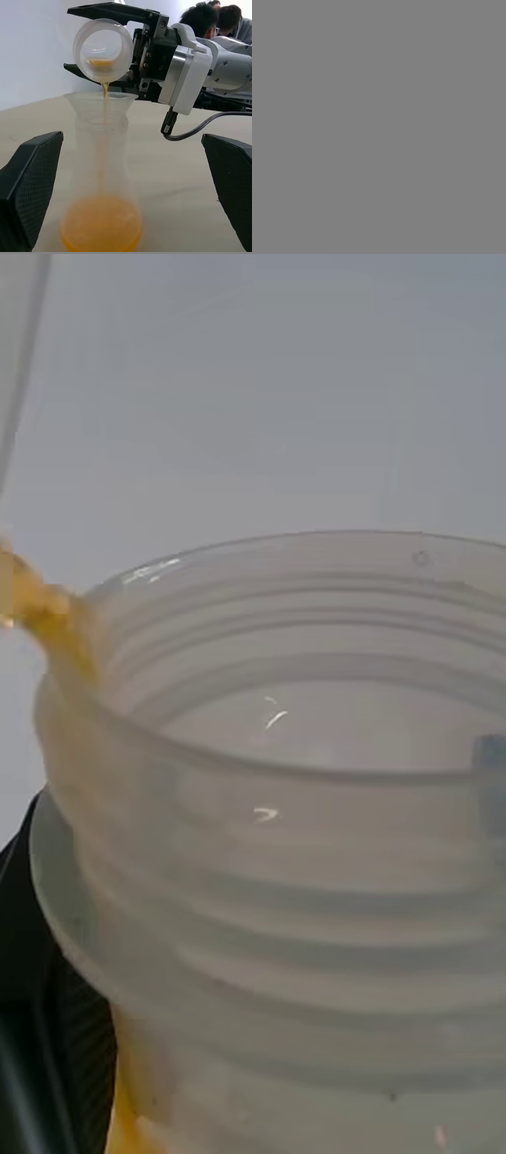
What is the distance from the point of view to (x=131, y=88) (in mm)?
202

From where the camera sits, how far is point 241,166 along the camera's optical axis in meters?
0.07

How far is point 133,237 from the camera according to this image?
21.6cm

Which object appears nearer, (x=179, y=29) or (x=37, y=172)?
(x=37, y=172)

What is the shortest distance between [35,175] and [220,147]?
7.4cm

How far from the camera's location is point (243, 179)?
71mm

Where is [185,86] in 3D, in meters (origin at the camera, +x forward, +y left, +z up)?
(0.164, -0.047, 0.031)

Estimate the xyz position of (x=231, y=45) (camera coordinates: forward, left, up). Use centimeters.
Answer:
(22.2, -11.2, 8.5)

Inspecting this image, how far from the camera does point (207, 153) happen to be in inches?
3.97

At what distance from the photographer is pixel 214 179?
0.09 meters

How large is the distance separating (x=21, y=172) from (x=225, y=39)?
0.25m

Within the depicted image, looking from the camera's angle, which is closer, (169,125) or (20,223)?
(20,223)

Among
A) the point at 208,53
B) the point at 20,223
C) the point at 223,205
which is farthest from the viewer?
the point at 208,53

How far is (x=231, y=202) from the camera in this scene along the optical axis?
0.08m

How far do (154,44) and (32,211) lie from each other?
0.15 meters

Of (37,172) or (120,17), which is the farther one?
(120,17)

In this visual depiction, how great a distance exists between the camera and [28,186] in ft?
0.20

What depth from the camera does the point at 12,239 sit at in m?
0.06

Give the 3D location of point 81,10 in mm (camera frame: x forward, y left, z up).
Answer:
(173, 38, 98)

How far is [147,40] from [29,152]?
0.489 ft

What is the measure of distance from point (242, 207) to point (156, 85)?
14.0 cm

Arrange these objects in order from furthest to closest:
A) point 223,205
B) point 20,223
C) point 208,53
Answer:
point 208,53, point 223,205, point 20,223

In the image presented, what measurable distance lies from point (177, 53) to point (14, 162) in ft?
0.49
